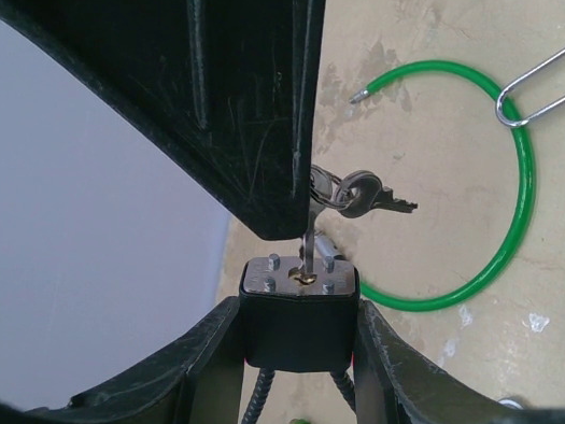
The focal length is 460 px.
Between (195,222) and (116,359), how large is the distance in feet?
0.822

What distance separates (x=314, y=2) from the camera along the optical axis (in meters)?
0.091

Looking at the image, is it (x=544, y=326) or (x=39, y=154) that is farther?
(x=39, y=154)

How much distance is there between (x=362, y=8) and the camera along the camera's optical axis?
0.607 m

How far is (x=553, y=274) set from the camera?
371 millimetres

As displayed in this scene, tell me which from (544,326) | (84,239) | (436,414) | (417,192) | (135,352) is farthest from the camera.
(135,352)

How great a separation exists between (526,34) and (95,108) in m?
0.554

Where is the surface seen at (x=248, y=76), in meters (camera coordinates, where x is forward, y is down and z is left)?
(0.099, -0.028, 0.007)

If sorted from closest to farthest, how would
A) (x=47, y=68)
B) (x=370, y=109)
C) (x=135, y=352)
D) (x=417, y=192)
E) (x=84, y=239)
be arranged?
(x=417, y=192) → (x=370, y=109) → (x=47, y=68) → (x=84, y=239) → (x=135, y=352)

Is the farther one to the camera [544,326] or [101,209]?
[101,209]

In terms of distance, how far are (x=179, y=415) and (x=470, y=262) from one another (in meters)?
0.412

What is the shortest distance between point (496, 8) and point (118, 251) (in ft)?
1.965

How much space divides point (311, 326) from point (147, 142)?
0.652 meters

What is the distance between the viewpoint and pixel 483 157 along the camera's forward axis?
17.26 inches

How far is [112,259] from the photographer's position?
0.721 metres

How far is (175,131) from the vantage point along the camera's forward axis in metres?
0.102

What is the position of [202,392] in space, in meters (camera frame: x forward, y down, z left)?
(0.085, 0.033, 0.014)

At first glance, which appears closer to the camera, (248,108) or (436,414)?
(436,414)

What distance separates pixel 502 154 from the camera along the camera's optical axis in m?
0.424

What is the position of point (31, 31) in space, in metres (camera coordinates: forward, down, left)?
(0.085, -0.031, 0.043)

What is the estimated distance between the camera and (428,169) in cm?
48.7

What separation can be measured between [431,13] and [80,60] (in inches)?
20.21

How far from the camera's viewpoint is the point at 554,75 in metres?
0.396
